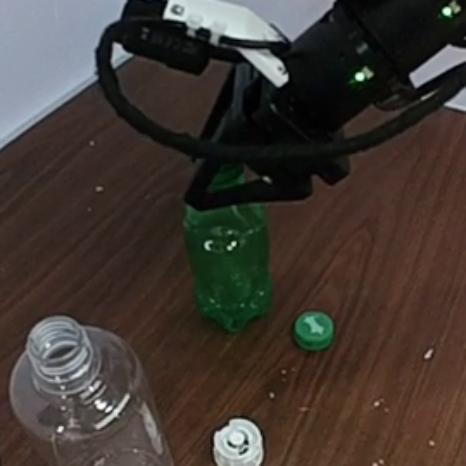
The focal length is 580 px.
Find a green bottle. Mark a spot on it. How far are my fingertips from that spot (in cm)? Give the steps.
Where the fingertips would meet: pixel (238, 459), depth ≈ 9.3 cm
Green bottle: pixel (226, 237), depth ≈ 38.1 cm
Ahead = object depth − fingertip depth = 38.1 − 9.3 = 28.8 cm
Right of the fingertips ≈ -0.5 cm
Down from the fingertips ≈ -0.1 cm
Straight-line distance = √(ahead² + right² + down²) = √(28.8² + (-0.5)² + (-0.1)²) = 28.8 cm
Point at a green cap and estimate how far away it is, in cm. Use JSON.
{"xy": [314, 330], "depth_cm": 42.4}
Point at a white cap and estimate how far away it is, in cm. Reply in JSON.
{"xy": [239, 442], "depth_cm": 34.0}
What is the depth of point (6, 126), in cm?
69.1
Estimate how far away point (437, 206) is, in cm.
54.9
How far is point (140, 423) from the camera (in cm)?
25.5
